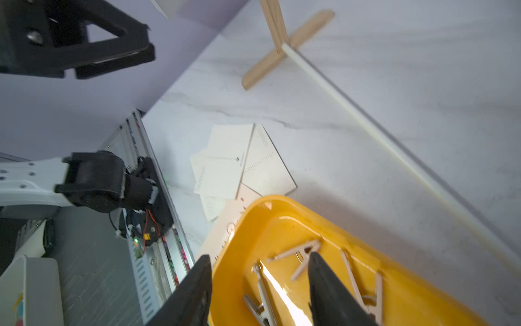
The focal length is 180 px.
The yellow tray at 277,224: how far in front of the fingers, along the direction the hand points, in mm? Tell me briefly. 141 millimetres.
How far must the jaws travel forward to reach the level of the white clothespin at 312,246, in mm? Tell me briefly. I'd say 105 millimetres.
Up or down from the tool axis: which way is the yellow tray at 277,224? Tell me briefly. The gripper should go down.
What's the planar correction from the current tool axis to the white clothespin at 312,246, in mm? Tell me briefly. Move 71 millimetres right and 116 millimetres down.
